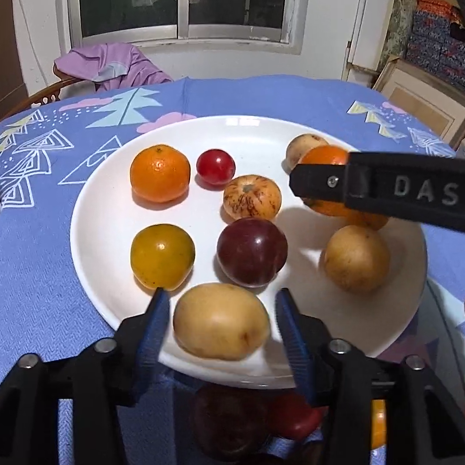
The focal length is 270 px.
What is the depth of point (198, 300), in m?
0.107
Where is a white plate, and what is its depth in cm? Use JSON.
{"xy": [106, 222], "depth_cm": 17.6}
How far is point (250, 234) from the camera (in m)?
0.140
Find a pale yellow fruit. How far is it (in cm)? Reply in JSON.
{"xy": [217, 320], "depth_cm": 10.0}
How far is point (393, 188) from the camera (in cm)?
6.5
